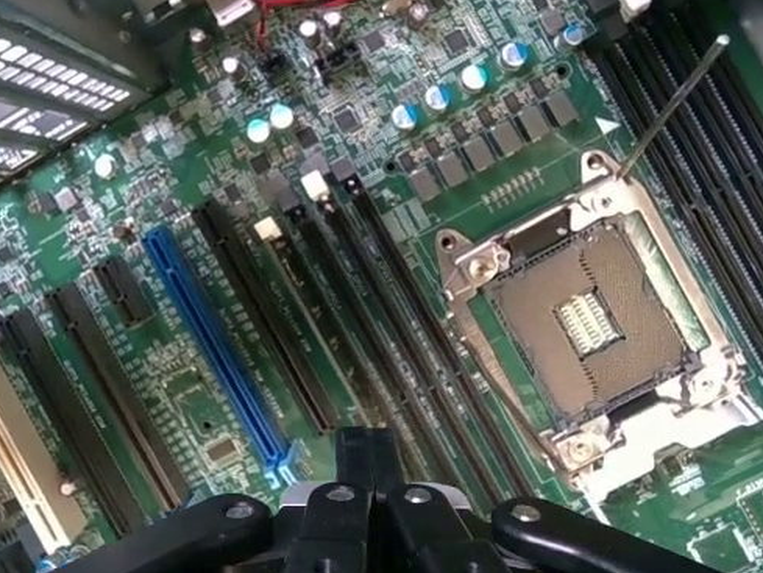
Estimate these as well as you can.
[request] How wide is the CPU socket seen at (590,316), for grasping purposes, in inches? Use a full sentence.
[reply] The real width of the CPU socket seen at (590,316) is roughly 3.1 inches.
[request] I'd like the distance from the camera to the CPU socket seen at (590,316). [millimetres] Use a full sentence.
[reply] The CPU socket seen at (590,316) is at a depth of 211 millimetres.
